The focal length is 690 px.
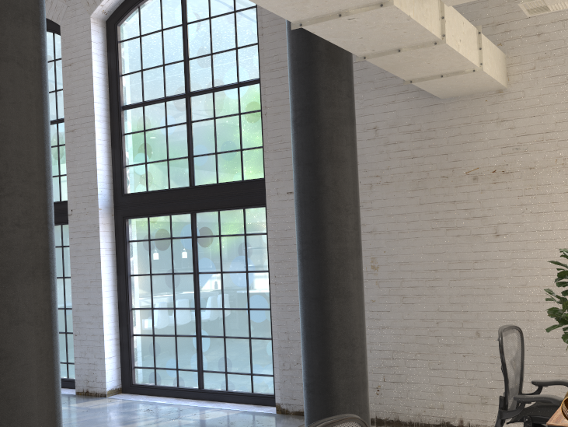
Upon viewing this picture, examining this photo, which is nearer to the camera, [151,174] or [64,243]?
[151,174]

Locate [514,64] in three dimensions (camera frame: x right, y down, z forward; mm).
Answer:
(1993, -1279, 5982)

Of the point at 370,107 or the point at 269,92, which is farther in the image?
the point at 269,92

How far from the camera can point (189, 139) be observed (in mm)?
8222

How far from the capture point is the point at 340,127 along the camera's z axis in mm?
5390

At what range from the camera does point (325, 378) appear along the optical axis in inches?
207

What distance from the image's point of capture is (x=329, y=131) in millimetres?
5361

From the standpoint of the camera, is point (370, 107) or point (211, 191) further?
point (211, 191)

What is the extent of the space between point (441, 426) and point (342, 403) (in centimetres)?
148

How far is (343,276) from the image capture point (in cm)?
531

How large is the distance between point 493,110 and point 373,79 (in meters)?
1.22

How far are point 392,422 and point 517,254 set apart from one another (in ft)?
6.54

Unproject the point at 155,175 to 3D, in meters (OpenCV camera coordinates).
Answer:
(-1.58, -0.47, 8.52)

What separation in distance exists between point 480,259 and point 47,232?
4.22 metres

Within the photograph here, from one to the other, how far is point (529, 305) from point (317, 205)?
209cm

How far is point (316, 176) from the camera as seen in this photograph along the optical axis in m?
5.35

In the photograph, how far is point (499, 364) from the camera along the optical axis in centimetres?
597

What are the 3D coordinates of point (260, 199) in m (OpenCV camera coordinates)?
(-0.26, -0.15, 7.64)

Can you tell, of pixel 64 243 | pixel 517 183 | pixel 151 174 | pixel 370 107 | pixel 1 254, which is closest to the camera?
pixel 1 254

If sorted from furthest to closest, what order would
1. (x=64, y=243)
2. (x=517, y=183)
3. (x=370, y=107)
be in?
(x=64, y=243)
(x=370, y=107)
(x=517, y=183)

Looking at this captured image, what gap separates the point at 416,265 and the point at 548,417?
2341 millimetres

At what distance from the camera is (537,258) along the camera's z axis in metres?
5.84

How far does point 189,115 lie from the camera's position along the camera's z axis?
824 centimetres
